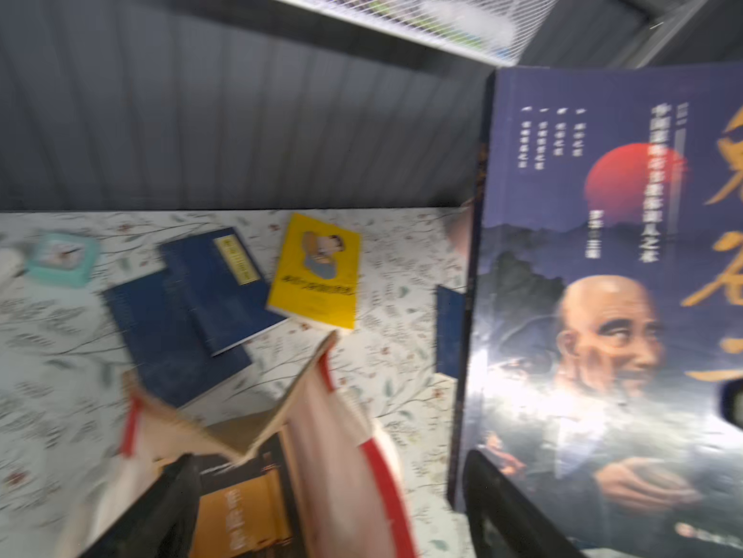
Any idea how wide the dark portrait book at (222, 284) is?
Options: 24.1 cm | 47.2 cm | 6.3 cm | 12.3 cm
12.3 cm
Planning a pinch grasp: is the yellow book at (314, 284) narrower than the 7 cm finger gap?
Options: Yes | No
No
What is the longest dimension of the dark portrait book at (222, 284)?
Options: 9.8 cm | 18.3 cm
18.3 cm
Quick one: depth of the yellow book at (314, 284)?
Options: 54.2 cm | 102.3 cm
54.2 cm
